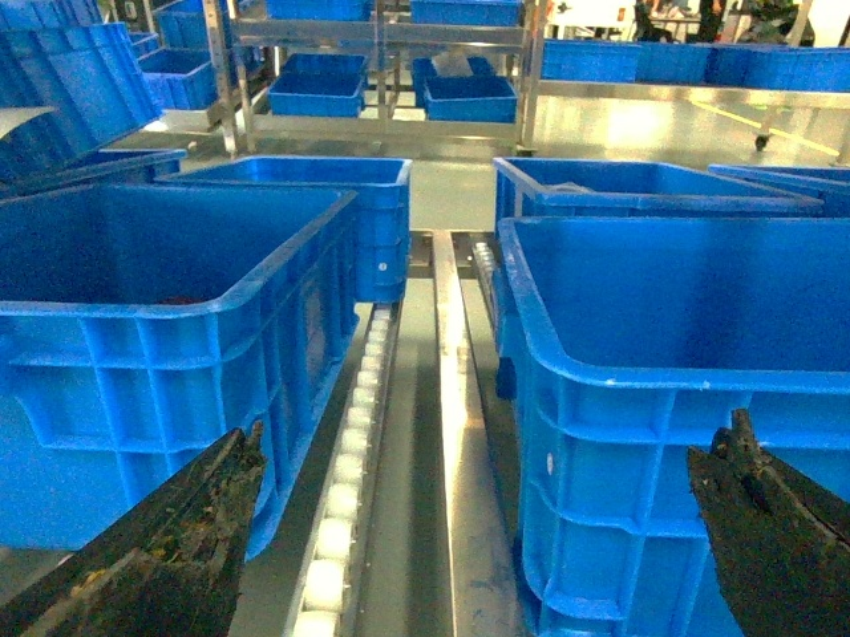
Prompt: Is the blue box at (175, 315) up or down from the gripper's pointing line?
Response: Move down.

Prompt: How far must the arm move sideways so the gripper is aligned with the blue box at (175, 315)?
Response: From here, 0.125 meters to the left.

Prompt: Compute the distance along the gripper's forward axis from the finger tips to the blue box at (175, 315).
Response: The blue box at (175, 315) is 0.135 meters ahead.

